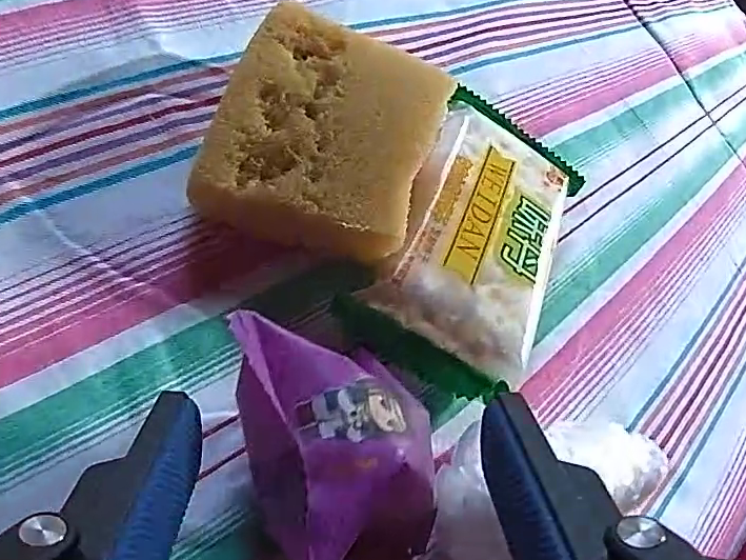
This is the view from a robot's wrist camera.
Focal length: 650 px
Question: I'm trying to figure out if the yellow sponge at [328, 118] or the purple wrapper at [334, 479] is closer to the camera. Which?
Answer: The purple wrapper

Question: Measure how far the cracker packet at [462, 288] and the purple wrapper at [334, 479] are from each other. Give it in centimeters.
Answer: ~7.7 cm

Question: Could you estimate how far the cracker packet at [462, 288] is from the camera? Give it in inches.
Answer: ~7.0 in

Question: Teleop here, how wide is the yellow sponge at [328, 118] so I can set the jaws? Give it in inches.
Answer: ~2.2 in

